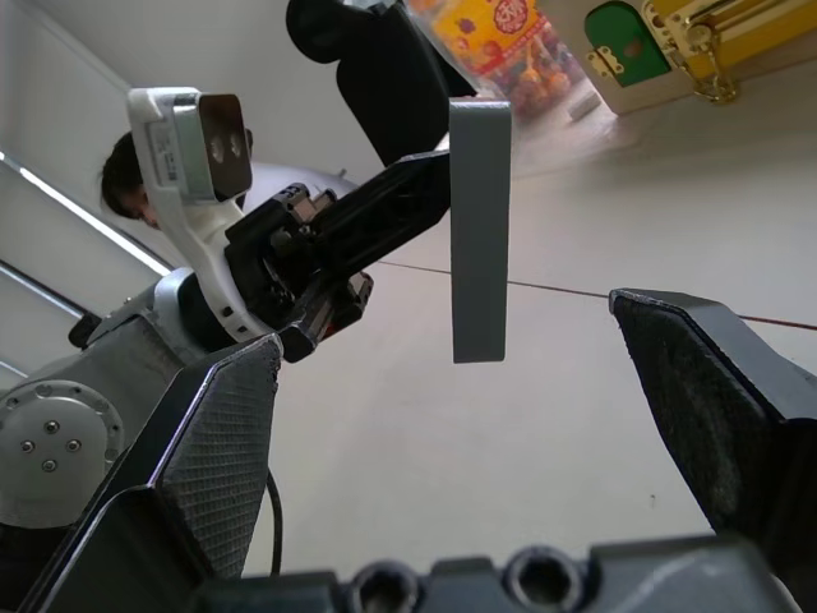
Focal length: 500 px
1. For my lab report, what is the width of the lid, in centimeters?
1.5 cm
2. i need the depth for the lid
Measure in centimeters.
12.3 cm
